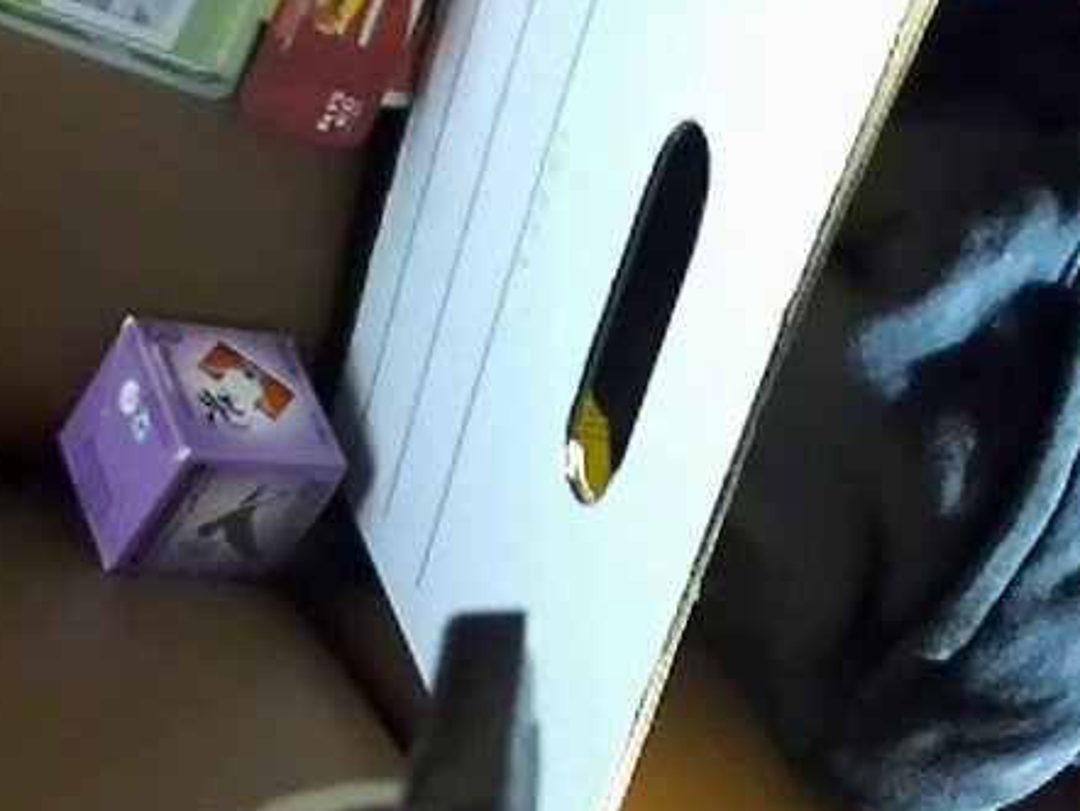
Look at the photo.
To fit around the small purple box, the fingers should spread 0.095m.
The small purple box sits 0.561m from the camera.
